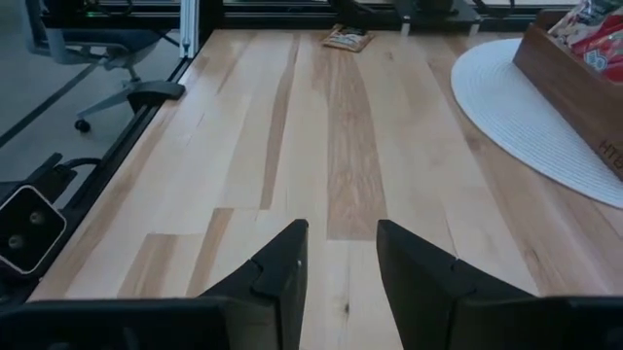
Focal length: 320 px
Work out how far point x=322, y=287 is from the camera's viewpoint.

19.9 centimetres

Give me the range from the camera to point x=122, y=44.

133.1 centimetres

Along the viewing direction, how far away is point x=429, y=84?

38.2 centimetres

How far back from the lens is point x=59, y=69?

219.9 centimetres

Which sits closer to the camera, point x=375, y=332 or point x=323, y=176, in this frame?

point x=375, y=332

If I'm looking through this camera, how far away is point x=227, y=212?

24.2 centimetres

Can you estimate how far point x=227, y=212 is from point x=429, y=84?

28.7 centimetres

